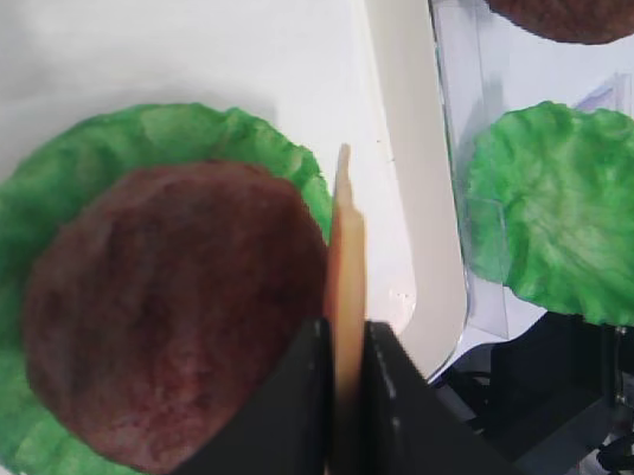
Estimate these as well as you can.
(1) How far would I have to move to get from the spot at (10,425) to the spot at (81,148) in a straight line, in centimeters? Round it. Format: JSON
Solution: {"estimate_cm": 7}
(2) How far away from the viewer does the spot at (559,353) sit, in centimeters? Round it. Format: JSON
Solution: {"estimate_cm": 50}
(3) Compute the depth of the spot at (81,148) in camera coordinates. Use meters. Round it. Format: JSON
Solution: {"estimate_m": 0.15}
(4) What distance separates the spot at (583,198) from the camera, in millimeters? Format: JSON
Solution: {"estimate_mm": 268}
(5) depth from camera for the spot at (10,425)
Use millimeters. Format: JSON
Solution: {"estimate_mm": 156}
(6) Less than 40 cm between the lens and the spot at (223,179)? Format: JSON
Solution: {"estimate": true}
